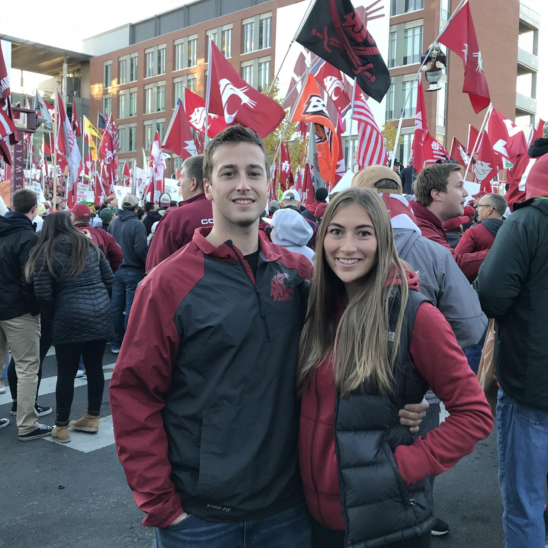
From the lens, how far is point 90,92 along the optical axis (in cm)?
6911

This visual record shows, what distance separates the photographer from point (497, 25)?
49058 mm

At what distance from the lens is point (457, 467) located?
15.2 ft

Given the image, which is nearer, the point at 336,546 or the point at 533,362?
the point at 336,546

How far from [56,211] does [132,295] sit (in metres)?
3.08

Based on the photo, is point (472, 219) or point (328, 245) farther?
point (472, 219)

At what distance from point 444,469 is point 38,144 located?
68619 mm

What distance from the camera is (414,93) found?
1808 inches

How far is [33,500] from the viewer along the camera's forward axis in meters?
3.96

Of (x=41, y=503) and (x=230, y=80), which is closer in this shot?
(x=41, y=503)

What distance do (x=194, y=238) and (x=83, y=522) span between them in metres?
2.54

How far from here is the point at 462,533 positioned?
3.64 metres

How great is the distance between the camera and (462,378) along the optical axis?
6.06ft

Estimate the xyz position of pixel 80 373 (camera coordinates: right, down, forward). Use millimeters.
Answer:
(-2461, 1269, 7353)

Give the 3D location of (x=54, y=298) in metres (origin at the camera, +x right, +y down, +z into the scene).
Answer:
(-1.91, 0.21, 5.04)

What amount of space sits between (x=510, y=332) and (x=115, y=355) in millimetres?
6759

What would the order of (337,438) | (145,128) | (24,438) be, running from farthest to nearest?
(145,128) > (24,438) > (337,438)

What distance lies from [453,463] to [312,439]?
1.49 ft

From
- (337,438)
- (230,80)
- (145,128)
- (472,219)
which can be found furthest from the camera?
(145,128)

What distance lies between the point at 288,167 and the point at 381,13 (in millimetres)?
27459

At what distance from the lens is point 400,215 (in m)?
2.96

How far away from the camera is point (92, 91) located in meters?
68.9

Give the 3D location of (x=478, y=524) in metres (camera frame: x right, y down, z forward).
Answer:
(1.33, 1.62, 3.75)
